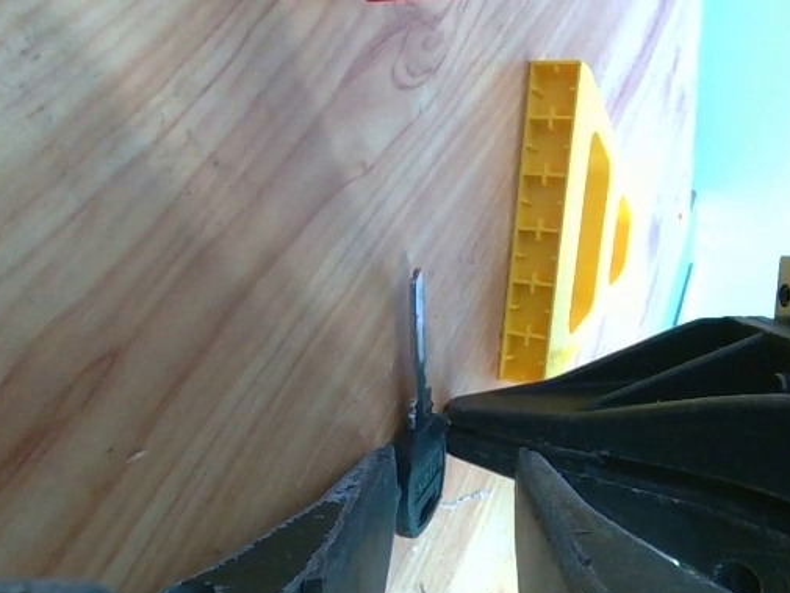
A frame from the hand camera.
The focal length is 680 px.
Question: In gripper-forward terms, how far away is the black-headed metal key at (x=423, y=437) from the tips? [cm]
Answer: Approx. 1.2 cm

